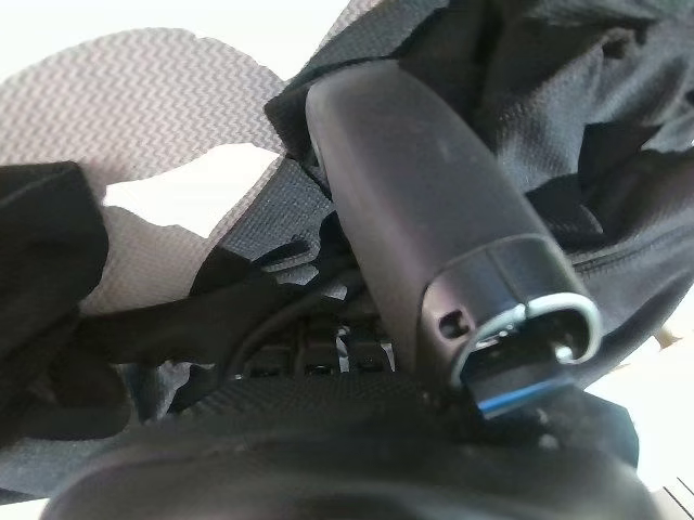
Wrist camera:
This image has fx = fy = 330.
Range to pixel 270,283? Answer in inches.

~4.9 in

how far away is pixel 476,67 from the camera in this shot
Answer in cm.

~10.4 cm

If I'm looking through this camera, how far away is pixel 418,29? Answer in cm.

~10.2 cm

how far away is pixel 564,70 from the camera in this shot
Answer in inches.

~3.8 in

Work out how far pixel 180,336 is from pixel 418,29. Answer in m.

~0.132 m

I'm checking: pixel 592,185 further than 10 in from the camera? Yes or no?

no

